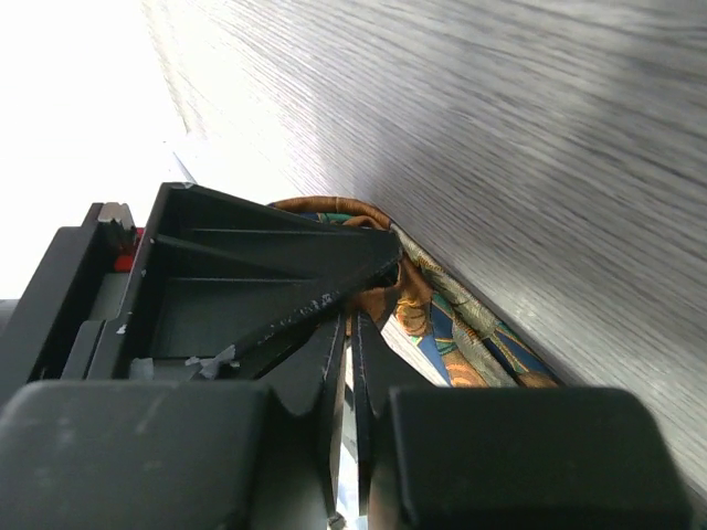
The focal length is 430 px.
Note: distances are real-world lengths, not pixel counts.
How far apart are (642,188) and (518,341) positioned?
0.06 metres

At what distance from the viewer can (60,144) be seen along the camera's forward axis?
55.3 centimetres

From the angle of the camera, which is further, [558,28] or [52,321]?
[52,321]

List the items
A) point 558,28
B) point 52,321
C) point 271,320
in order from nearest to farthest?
point 558,28 → point 52,321 → point 271,320

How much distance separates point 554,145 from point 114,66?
1.951 feet

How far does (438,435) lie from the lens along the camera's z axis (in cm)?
3.4

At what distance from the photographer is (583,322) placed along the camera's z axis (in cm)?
10.3

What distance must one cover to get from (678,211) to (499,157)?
0.04 m

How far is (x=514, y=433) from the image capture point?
0.106 feet

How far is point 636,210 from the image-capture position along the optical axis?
0.08 m

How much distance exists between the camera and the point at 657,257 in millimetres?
81

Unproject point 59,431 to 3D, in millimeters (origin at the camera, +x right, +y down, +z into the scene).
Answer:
(-22, 13, 32)

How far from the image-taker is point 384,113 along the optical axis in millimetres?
133

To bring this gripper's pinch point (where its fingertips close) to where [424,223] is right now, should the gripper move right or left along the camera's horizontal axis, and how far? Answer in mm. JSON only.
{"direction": "right", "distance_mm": 26}

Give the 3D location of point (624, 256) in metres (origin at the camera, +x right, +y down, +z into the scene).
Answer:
(0.054, -0.002, 0.086)

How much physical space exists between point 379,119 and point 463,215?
0.137 ft

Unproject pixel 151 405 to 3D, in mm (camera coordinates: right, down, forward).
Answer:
(-16, 11, 33)

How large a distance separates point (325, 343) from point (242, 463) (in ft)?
0.23

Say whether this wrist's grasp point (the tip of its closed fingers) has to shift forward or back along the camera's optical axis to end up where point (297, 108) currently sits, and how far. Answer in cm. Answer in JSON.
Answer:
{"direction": "forward", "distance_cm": 3.4}

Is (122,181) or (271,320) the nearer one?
(271,320)

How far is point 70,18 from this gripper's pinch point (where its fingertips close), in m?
0.53

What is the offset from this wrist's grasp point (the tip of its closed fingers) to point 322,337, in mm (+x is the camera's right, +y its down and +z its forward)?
(-6, 1, -38)

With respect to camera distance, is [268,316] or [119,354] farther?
[268,316]

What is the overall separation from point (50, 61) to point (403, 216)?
1.771 feet

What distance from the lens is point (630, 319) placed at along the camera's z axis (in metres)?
0.09

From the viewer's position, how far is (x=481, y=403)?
0.03m

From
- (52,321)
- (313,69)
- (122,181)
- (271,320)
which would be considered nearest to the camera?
(52,321)
